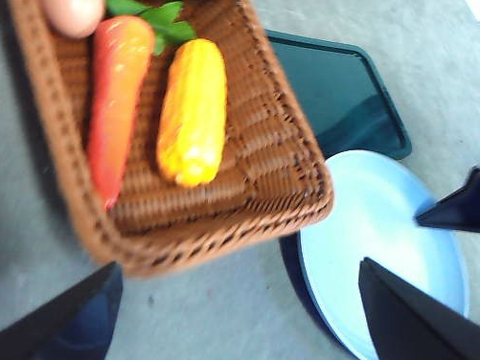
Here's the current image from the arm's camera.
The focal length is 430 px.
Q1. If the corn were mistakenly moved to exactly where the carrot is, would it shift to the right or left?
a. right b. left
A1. b. left

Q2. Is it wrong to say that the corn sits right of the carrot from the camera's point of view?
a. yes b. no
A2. b. no

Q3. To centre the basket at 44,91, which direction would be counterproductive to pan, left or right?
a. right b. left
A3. a. right

